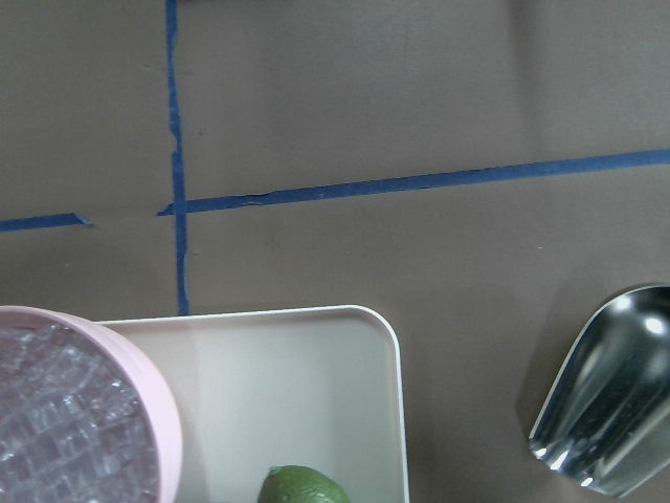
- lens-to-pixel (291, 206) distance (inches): 14.8
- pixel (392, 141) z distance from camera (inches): 14.5
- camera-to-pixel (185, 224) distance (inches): 15.2
